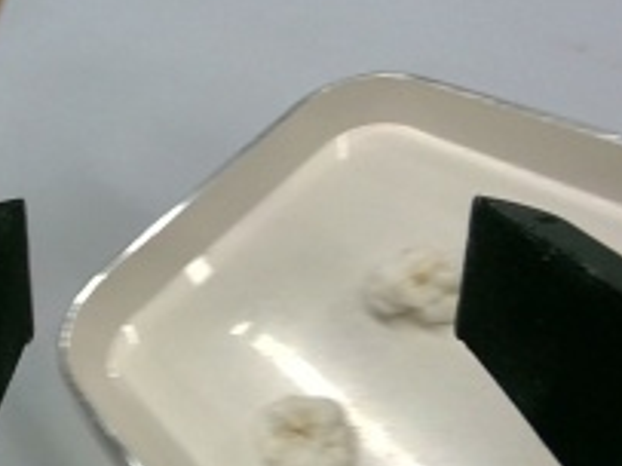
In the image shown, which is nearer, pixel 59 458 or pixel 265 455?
pixel 265 455

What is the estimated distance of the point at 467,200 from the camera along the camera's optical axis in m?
0.212

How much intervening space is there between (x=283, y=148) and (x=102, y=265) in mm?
78

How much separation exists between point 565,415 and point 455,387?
8.9cm

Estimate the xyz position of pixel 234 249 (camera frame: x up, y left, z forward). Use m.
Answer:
(-0.006, 0.026, 0.223)

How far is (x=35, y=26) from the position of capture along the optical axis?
1.292 ft

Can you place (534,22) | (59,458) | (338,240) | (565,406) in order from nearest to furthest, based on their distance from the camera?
(565,406) → (59,458) → (338,240) → (534,22)

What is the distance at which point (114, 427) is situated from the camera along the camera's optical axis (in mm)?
179

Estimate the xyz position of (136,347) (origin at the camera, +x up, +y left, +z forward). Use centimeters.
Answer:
(-3.6, 5.5, 20.5)

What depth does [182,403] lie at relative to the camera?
7.40 inches

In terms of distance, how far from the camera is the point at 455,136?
22.8 centimetres

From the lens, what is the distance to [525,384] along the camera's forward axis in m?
0.094

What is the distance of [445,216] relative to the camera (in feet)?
0.691

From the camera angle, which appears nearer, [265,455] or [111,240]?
[265,455]

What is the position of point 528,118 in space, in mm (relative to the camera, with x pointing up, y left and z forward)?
(34, -61, 206)

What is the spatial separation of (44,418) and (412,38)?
7.91 inches

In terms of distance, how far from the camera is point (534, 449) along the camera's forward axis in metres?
0.160

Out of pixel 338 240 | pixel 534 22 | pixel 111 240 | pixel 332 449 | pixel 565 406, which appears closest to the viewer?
pixel 565 406

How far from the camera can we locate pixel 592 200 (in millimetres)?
201

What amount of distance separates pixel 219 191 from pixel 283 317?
2.03 inches

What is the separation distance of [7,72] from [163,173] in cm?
17.0

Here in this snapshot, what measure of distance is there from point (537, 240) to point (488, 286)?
0.013m

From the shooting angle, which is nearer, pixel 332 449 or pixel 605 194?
pixel 332 449
